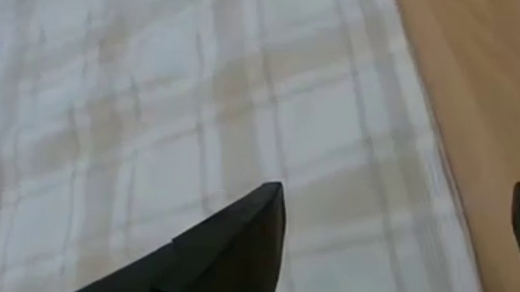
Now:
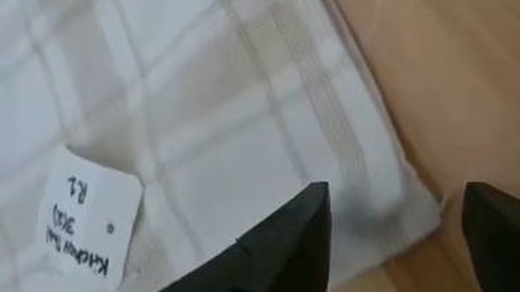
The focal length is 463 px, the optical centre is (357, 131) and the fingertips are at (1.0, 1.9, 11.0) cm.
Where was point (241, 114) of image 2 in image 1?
[360, 232]
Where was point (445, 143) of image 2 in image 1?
out of view
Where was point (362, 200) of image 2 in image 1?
out of view
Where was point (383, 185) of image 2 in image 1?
out of view
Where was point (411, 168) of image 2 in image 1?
out of view
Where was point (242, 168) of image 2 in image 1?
[352, 275]
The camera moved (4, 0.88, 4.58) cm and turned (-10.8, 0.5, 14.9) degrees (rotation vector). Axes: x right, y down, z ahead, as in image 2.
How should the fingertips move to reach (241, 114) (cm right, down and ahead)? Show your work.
Match in image 1: (360, 232)
Lens distortion: small
Without the rotation = (360, 232) rotated by (10.8, -0.5, -14.9) degrees = (370, 141)
Parallax in x = 370 - 241 = 129 px
Pixels from centre = 370 - 357 = 13 px
Depth = (focal length × move right - pixels from centre × move ahead) / parallax = (463 × 4 - 13 × 4.58) / 129 = (1852 - 59.54) / 129 = 1792.46 / 129 = 13.9 cm
Right of the camera = (x - centre x) × depth / focal length = (241 - 357) × 13.9 / 463 = -3.5 cm
Down from the camera = (y - centre y) × depth / focal length = (114 - 131) × 13.9 / 463 = -0.5 cm
Offset = (right, down, depth) - fingertips = (-3.5, -0.5, 13.9) - (1.0, 1.9, 11.0) = (-4.5, -2.4, 2.9) cm
Is that point where the fingertips would close? no
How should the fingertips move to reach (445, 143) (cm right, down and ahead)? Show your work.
Match in image 1: out of view, so can't triangulate
Depth by eye ≈ 11.7 cm
Right of the camera = (x - centre x) × depth / focal length = (445 - 357) × 11.7 / 463 = 2.2 cm
Down from the camera = (y - centre y) × depth / focal length = (143 - 131) × 11.7 / 463 = 0.3 cm
Offset = (right, down, depth) - fingertips = (2.2, 0.3, 11.7) - (1.0, 1.9, 11.0) = (1.2, -1.6, 0.7) cm
Is that point where the fingertips would close? maybe
